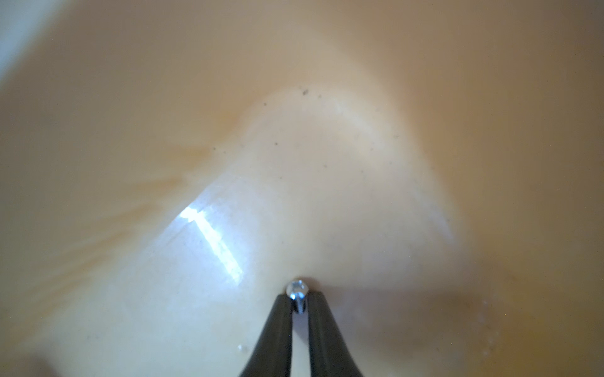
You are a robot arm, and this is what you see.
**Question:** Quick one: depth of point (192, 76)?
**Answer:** 8.4 cm.

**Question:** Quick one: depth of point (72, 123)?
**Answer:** 8.8 cm.

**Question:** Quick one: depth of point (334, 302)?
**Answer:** 10.1 cm.

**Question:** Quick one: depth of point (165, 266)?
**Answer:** 9.9 cm.

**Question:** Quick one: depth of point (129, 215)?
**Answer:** 9.5 cm.

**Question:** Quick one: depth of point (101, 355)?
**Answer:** 10.6 cm.

